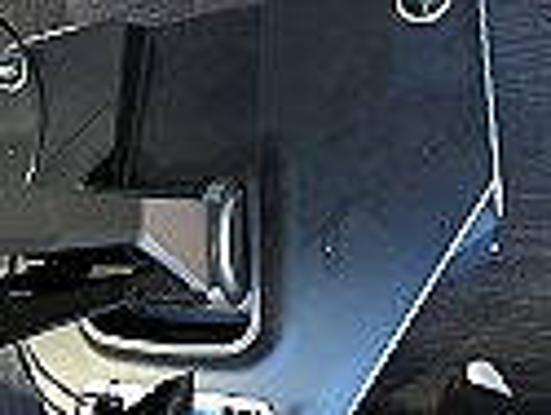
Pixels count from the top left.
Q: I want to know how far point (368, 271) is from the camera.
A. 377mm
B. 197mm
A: A
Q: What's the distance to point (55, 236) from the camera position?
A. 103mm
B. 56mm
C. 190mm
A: C
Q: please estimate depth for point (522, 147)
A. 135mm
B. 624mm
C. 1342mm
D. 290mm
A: B
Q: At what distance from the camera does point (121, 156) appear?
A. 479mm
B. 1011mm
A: A
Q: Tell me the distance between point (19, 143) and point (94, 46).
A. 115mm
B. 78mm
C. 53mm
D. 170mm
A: D
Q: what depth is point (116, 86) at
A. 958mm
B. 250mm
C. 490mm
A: C
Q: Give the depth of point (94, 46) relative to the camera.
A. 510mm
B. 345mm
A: A
